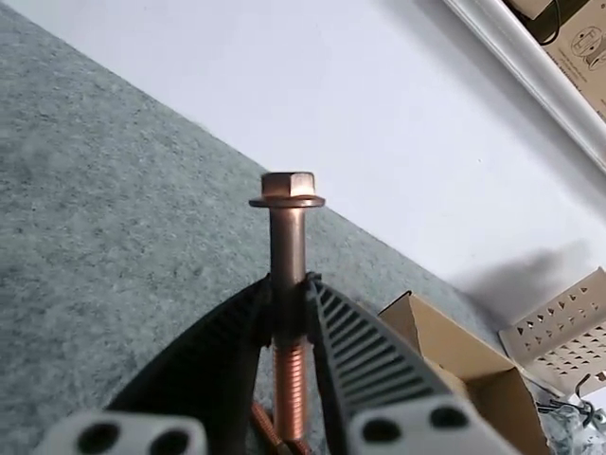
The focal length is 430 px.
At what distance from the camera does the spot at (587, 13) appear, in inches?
17.0
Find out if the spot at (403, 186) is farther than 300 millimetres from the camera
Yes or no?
Yes.
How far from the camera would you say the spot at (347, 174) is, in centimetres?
49.2
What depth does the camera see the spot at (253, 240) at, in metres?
0.363
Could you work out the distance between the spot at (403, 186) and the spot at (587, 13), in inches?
9.9
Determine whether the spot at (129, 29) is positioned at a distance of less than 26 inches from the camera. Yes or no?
Yes.
